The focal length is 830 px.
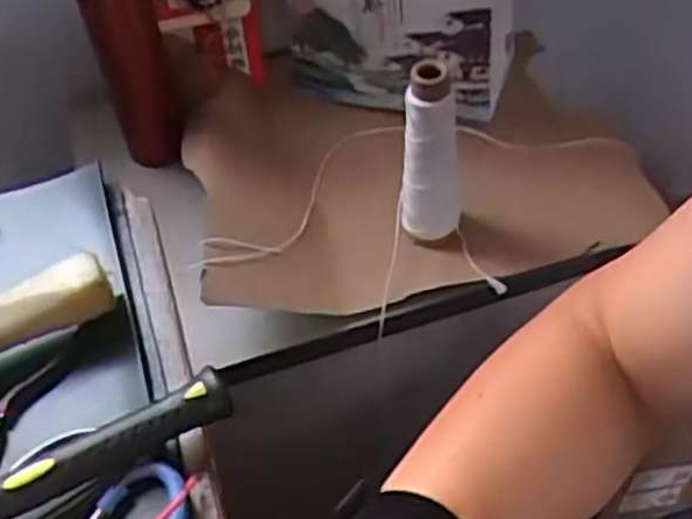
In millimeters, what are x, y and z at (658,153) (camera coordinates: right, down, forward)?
(540, -184, 1424)

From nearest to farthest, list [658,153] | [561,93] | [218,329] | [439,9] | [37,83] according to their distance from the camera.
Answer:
[218,329]
[439,9]
[37,83]
[561,93]
[658,153]

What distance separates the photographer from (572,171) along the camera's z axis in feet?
2.85

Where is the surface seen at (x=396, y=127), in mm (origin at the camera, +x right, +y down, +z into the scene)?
(56, -148, 929)

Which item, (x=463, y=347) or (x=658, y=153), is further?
(x=658, y=153)

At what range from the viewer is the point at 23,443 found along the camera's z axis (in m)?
0.47

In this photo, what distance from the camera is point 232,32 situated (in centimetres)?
102.1

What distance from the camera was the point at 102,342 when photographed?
1.667ft

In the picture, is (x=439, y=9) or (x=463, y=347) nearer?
(x=463, y=347)

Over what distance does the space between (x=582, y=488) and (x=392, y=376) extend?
0.41 metres

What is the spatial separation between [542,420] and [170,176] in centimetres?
65.5

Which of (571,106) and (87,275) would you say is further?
(571,106)

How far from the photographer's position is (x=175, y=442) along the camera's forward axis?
0.44 metres

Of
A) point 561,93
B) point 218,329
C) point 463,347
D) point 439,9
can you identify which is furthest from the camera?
point 561,93

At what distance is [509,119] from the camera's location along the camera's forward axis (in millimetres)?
977

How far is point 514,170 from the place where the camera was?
848mm

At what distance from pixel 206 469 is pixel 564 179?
0.54 metres

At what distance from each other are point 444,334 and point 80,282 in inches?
14.34

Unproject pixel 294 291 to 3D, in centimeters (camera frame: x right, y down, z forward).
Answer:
(-6.7, 4.2, 109.0)

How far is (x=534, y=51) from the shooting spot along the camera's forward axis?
39.31 inches

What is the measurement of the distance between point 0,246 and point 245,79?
1.365ft

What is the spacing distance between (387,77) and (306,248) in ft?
0.76

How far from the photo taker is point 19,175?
1.15 metres
